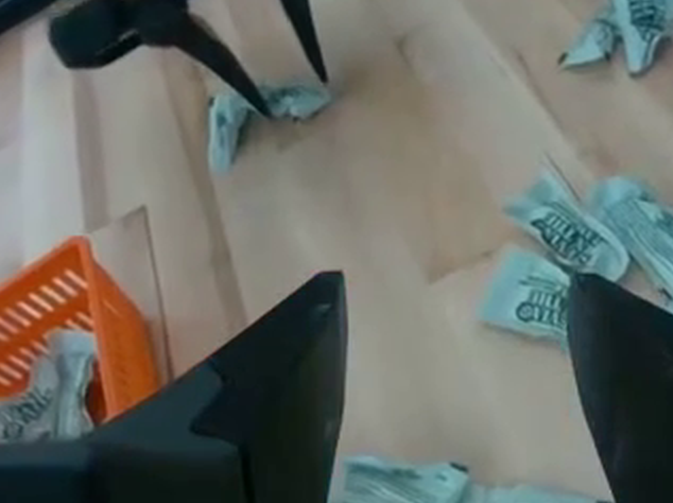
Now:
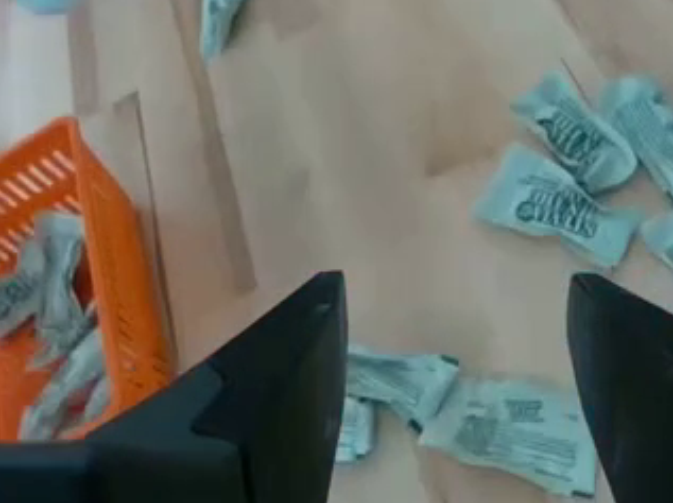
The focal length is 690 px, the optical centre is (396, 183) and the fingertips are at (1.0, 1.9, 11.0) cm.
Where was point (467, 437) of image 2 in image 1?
out of view
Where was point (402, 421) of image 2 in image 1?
out of view
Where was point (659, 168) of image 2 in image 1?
[651, 264]
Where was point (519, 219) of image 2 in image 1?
[519, 320]
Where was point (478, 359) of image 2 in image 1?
[488, 465]
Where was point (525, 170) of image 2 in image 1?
[523, 271]
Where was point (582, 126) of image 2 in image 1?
[575, 225]
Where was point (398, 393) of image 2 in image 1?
out of view
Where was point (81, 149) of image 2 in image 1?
[92, 266]
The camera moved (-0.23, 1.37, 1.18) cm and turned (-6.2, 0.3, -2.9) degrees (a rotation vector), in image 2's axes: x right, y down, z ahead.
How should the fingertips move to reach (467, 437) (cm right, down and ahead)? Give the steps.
In image 1: out of view, so can't triangulate
Depth by eye ~ 23.7 cm
Right of the camera = (x - centre x) * depth / focal length = (467 - 396) * 23.7 / 690 = 2.4 cm
Down from the camera = (y - centre y) * depth / focal length = (437 - 183) * 23.7 / 690 = 8.7 cm
Offset = (right, down, depth) - fingertips = (2.4, 8.7, 23.7) - (1.0, 1.9, 11.0) = (1.4, 6.8, 12.7) cm
Between the fingers? no
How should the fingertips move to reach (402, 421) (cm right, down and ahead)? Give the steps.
In image 1: out of view, so can't triangulate
Depth by eye ~ 25.5 cm
Right of the camera = (x - centre x) * depth / focal length = (402 - 396) * 25.5 / 690 = 0.2 cm
Down from the camera = (y - centre y) * depth / focal length = (421 - 183) * 25.5 / 690 = 8.8 cm
Offset = (right, down, depth) - fingertips = (0.2, 8.8, 25.5) - (1.0, 1.9, 11.0) = (-0.8, 6.9, 14.5) cm
Between the fingers? no
